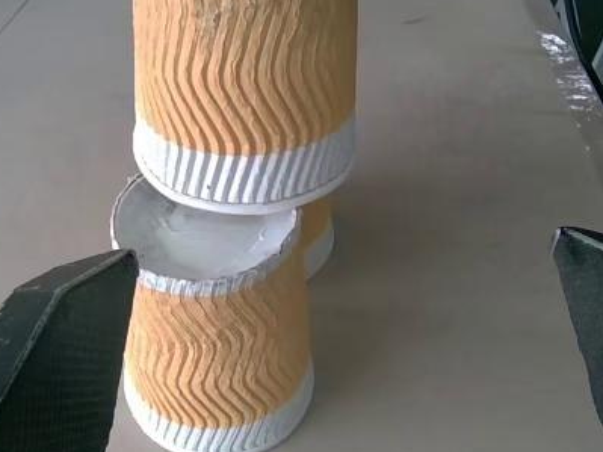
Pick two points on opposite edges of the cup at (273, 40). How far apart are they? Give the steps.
Physical size ≈ 5.7 cm
Edge pixels: (135, 40), (355, 40)
Size in pixels = 355 - 135 = 220 px
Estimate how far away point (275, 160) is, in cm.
15.5
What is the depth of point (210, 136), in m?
0.151
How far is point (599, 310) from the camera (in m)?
0.088
